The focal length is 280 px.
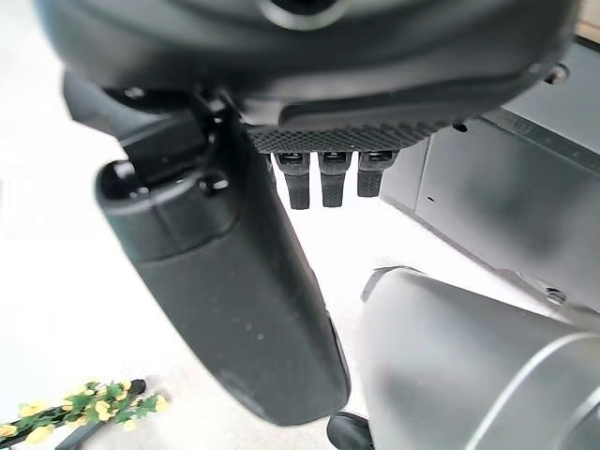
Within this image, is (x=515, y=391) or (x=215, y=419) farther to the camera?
(x=215, y=419)

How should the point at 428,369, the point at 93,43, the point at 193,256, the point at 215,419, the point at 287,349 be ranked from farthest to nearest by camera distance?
the point at 215,419 > the point at 428,369 > the point at 287,349 > the point at 193,256 > the point at 93,43

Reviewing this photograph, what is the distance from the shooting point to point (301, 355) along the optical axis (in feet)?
0.319

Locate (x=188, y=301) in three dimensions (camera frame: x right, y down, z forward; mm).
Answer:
(-30, 18, 75)

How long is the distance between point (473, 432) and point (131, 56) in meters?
0.168

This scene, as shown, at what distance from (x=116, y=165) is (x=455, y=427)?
16.3cm

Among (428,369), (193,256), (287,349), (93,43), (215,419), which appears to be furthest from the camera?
(215,419)

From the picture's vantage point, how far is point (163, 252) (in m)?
0.066

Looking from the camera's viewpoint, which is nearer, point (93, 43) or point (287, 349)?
point (93, 43)

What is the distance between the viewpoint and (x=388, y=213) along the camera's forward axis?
581mm

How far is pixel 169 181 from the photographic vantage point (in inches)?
2.36

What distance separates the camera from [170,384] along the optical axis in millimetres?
615

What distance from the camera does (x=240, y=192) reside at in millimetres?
65

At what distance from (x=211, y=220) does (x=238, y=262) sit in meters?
0.014

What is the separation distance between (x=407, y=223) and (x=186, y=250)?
56.2 cm

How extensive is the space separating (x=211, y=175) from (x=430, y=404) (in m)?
0.150

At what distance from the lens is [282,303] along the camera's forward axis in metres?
0.084

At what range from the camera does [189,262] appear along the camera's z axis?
0.068m

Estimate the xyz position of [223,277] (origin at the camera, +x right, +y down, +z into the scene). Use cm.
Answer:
(-2.0, 1.1, 7.3)

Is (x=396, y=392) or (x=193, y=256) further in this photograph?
(x=396, y=392)

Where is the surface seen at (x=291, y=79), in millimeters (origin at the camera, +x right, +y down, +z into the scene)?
(-2, -26, 48)

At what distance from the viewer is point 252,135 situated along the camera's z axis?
7.5 cm

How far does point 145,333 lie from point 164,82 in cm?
73.8
